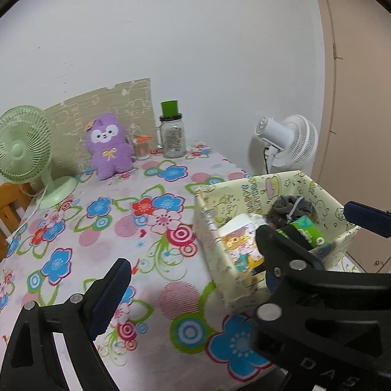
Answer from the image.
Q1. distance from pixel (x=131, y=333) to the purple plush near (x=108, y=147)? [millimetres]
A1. about 493 mm

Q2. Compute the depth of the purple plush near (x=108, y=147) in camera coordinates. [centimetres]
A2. about 50.4 cm

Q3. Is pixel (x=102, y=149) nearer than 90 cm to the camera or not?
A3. yes

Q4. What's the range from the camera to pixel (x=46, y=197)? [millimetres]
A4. about 444 mm

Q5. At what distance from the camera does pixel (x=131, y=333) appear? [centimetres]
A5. about 17.8 cm

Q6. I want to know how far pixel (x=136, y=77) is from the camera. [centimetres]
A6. about 52.8 cm

